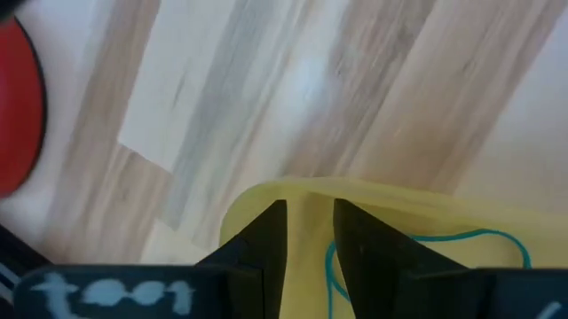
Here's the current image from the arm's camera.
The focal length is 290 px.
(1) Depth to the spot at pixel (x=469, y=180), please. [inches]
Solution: around 4.8 inches
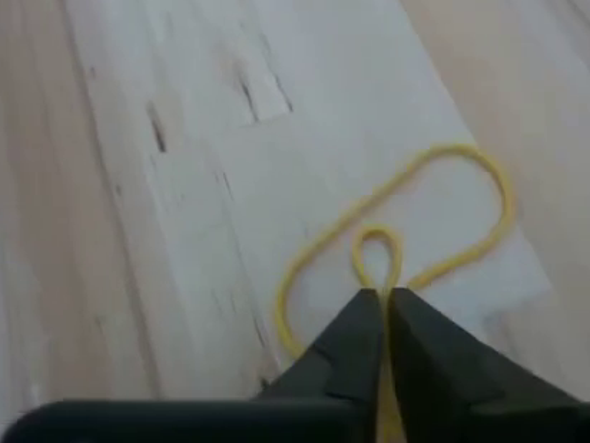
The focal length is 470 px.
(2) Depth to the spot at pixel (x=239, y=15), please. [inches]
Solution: around 5.8 inches
